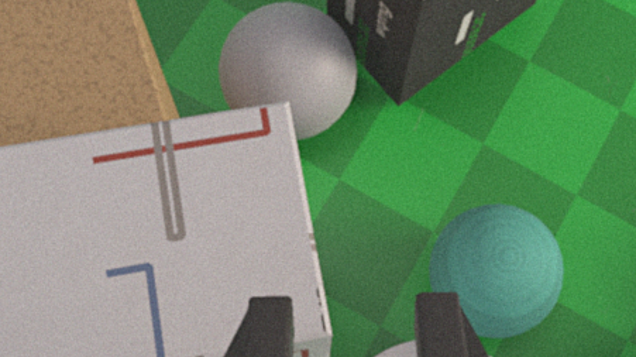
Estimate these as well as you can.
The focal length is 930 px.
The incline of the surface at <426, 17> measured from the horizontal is 90 degrees.
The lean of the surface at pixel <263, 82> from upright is 53 degrees.
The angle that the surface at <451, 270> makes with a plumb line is 38 degrees.
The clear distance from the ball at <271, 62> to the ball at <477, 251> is 48 mm.
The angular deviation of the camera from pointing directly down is 18 degrees.
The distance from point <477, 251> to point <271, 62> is 80 mm.
